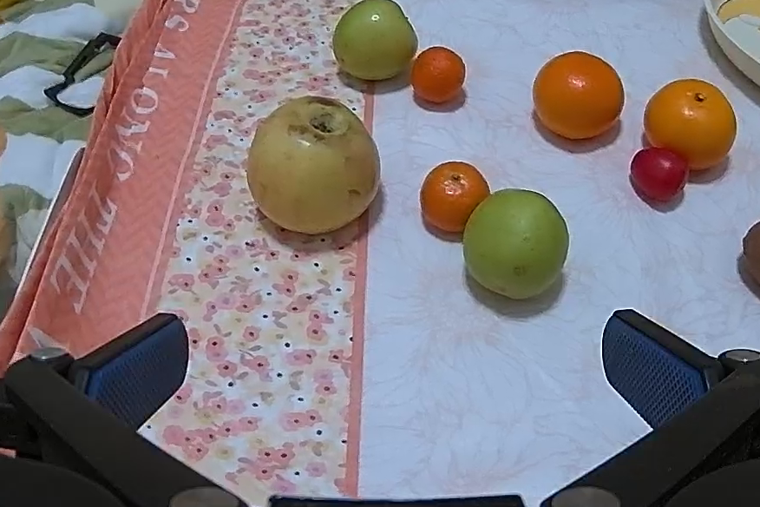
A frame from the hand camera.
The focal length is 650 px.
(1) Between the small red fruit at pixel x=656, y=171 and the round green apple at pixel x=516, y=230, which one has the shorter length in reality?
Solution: The small red fruit.
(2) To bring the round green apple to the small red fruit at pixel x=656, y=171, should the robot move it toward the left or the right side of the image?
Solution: Right.
